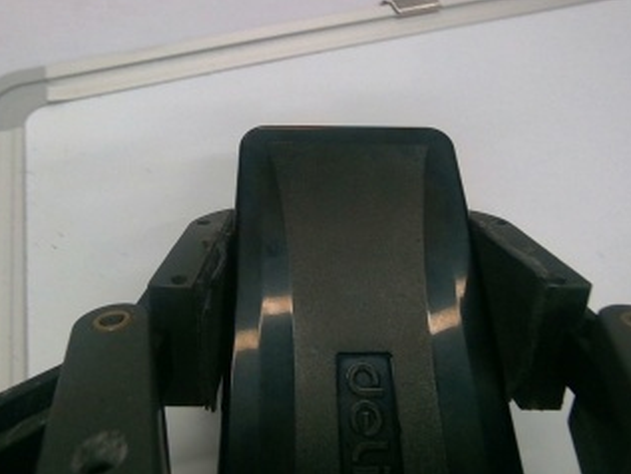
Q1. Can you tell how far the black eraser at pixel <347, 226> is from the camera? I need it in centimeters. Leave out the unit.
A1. 8.3

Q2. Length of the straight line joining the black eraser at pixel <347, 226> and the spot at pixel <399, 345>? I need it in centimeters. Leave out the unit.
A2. 2.4

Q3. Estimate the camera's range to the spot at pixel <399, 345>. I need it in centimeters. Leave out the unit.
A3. 7.2

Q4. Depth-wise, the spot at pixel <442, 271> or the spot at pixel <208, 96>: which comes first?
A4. spot at pixel <442, 271>

